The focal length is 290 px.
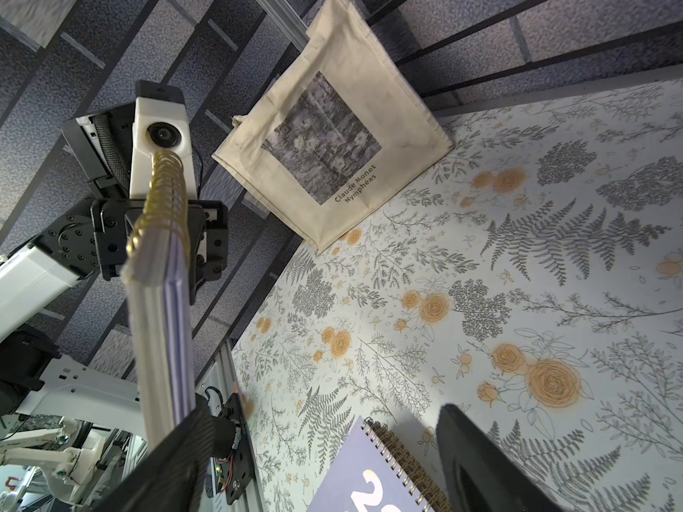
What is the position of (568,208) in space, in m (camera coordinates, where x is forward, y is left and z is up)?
(0.341, -0.252, 0.049)

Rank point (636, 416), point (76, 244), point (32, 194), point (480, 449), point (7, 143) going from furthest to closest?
point (32, 194) > point (7, 143) > point (76, 244) > point (636, 416) > point (480, 449)

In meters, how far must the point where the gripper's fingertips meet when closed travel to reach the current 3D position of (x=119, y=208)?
0.218

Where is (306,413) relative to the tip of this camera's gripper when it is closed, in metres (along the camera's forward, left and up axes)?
(0.372, 0.052, -0.191)

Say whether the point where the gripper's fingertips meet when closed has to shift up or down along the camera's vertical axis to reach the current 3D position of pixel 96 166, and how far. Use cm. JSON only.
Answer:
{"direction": "up", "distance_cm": 13.0}

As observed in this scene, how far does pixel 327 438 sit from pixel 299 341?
0.628ft

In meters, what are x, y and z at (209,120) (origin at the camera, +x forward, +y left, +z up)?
(0.661, 0.314, 0.301)

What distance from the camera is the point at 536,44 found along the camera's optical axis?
43.2 cm

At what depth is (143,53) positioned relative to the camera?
1.868 feet

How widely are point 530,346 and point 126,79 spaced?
0.810m

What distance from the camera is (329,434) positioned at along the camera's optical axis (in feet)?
1.363

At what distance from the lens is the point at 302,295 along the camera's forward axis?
64.7cm

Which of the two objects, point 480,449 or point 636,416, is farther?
point 636,416

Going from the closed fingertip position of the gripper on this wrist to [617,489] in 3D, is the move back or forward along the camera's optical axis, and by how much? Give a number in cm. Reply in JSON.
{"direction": "forward", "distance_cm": 12.7}

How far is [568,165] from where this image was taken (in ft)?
1.203

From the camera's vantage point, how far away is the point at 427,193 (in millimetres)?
522

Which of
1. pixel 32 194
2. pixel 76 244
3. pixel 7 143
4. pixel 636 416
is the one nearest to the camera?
pixel 636 416

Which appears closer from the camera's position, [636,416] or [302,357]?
[636,416]

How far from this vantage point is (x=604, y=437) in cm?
23.9

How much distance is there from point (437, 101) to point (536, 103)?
23.1 cm

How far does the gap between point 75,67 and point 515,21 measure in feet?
2.516

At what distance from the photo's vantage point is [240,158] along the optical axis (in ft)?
1.790

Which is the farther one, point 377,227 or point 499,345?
point 377,227

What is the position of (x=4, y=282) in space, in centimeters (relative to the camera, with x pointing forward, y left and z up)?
(26.6, 34.4, -2.5)

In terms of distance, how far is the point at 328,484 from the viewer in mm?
320

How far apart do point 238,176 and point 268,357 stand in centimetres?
36.9

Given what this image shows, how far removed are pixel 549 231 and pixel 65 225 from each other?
0.511m
